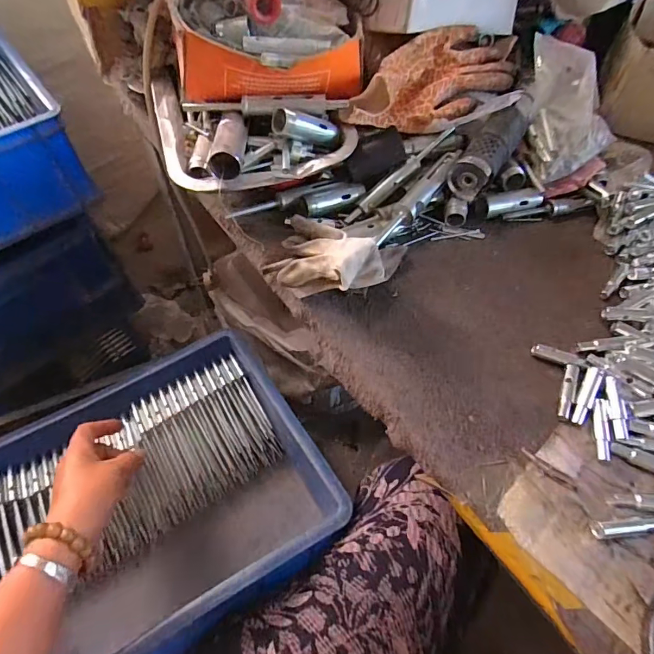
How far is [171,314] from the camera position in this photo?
3.044 feet

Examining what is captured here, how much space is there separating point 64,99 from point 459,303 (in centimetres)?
90.8

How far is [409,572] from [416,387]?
176mm

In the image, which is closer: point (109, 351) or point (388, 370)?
point (388, 370)

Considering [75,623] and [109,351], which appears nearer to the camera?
[75,623]

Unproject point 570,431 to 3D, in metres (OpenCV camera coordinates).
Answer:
(0.195, 0.084, 0.345)

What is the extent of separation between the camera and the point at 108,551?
0.544 meters

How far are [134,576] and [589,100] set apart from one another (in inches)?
30.08

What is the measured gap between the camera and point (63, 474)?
1.371ft

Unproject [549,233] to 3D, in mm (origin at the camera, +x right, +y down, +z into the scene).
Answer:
(239, -100, 462)

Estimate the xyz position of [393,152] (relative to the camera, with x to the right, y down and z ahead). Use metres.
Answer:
(0.068, -0.178, 0.440)

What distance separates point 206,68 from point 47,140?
27.5cm

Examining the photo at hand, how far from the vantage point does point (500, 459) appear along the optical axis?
32.7cm

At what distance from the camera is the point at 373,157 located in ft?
1.451

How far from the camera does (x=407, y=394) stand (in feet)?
1.150

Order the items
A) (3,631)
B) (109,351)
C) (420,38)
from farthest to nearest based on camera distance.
1. (109,351)
2. (420,38)
3. (3,631)

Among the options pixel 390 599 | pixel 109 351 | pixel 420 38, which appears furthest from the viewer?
pixel 109 351

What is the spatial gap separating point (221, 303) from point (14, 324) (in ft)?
1.052

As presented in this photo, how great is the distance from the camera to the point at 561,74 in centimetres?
44.9

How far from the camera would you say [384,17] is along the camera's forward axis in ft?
1.481

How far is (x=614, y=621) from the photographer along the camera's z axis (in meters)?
0.277

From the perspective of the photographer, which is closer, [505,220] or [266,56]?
[266,56]

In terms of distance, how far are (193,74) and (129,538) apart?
550 mm
